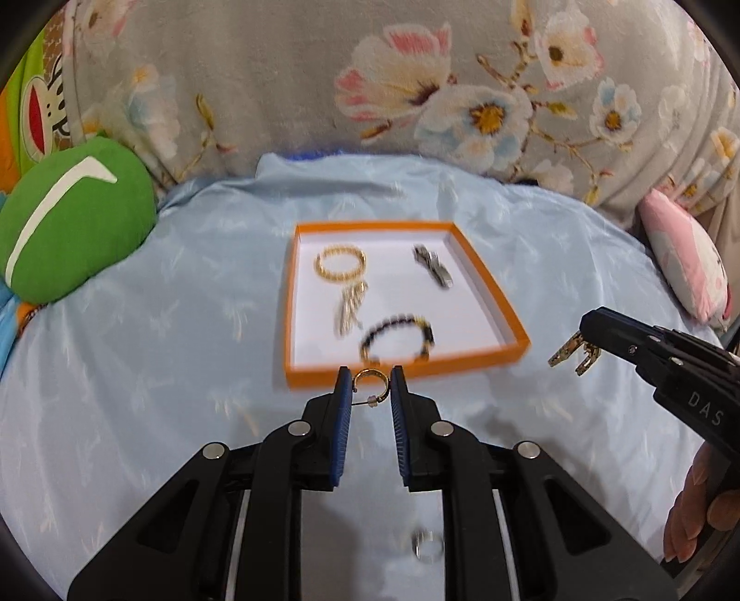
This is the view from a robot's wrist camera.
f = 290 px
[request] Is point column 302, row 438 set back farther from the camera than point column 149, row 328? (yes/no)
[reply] no
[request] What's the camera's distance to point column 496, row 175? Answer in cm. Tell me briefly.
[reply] 50.0 cm, roughly.
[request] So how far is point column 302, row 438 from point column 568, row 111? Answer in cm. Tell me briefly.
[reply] 62.9 cm or so.
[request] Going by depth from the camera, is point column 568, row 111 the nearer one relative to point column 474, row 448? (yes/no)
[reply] no
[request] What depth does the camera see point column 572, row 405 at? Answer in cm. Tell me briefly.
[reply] Depth: 20.5 cm.
